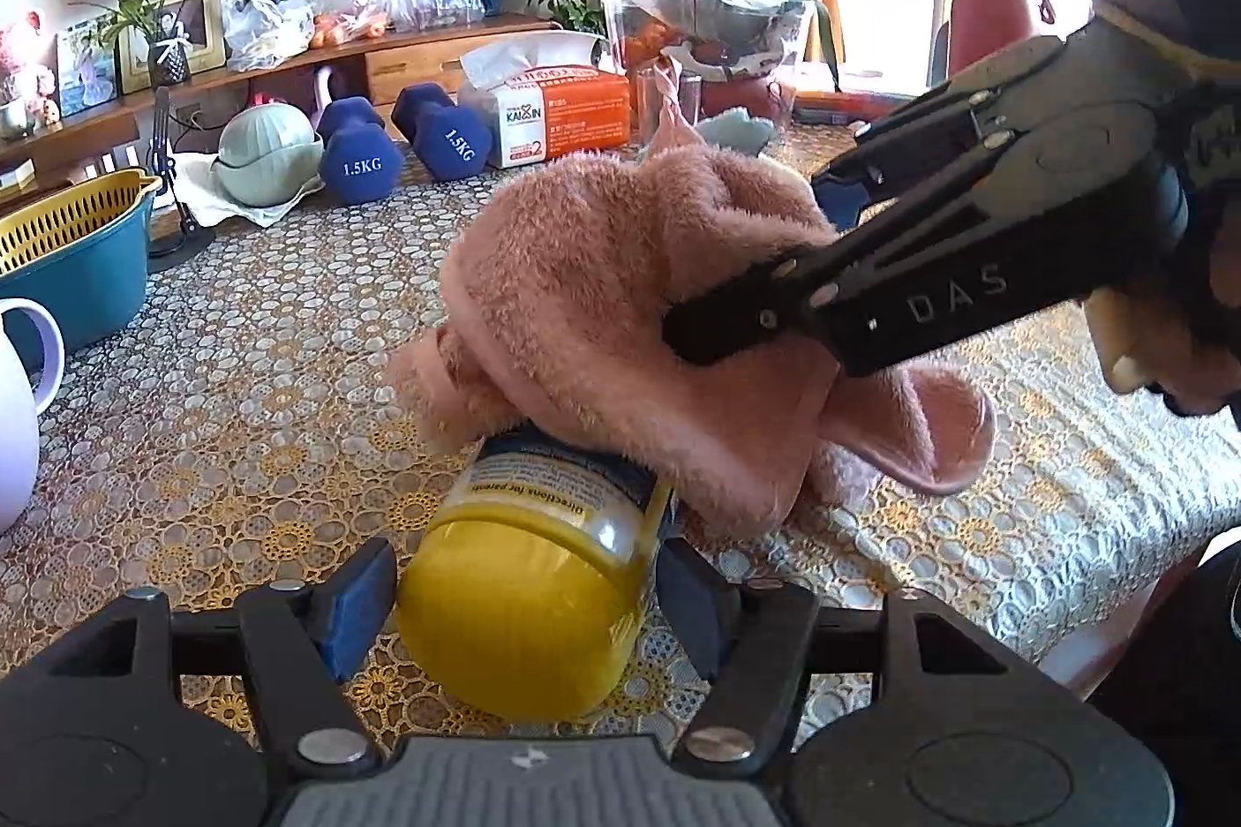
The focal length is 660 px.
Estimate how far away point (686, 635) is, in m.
0.112
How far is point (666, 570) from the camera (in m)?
0.127
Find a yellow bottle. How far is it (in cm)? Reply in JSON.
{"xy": [527, 583], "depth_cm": 12.5}
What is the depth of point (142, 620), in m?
0.080
